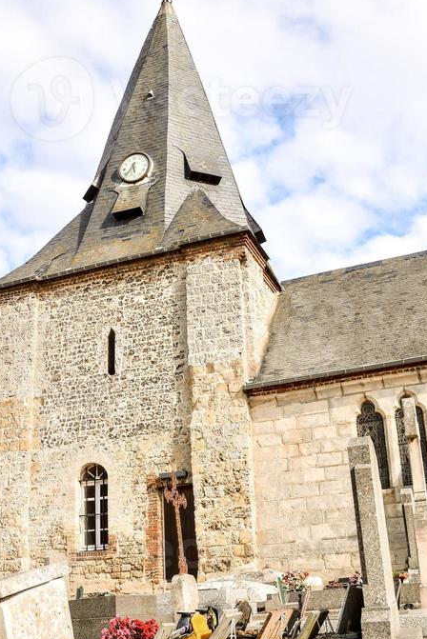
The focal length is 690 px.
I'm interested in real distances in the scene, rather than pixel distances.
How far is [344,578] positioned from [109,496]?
581 centimetres

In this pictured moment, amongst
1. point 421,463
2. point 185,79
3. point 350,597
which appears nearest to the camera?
point 350,597

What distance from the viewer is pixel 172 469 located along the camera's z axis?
15688mm

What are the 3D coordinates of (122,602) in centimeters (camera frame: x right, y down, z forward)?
(-126, 392, 949)

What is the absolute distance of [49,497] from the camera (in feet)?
54.8

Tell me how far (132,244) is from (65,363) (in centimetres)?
352

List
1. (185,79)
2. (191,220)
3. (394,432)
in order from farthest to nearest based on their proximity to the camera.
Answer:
(185,79)
(191,220)
(394,432)

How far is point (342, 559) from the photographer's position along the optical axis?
14.1 m

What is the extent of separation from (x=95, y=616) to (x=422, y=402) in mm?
8348

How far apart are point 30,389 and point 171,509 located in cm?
467

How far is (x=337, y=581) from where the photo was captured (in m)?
12.7

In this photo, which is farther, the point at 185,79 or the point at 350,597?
the point at 185,79

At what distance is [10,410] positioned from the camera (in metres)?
17.7

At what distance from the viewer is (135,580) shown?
1526 centimetres

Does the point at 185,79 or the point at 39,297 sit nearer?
the point at 39,297

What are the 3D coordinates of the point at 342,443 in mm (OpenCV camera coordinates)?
(2824, 2708, 14949)

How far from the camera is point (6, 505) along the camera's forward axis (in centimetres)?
1685

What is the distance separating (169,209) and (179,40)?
7923 mm

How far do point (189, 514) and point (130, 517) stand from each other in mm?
2508

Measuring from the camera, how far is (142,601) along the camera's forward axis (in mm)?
9490

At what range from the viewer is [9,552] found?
1640 cm

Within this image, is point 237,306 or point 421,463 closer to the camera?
point 421,463

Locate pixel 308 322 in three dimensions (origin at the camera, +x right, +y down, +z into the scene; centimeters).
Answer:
(248, 8, 1801)
